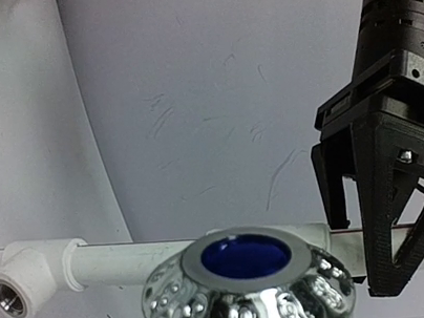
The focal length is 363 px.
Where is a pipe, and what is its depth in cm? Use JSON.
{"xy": [143, 261], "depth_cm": 19.1}
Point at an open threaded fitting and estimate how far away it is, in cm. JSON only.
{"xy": [11, 294], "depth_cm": 18.2}
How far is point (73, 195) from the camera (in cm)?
46.7
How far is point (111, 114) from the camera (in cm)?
52.6
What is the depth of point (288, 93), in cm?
48.7
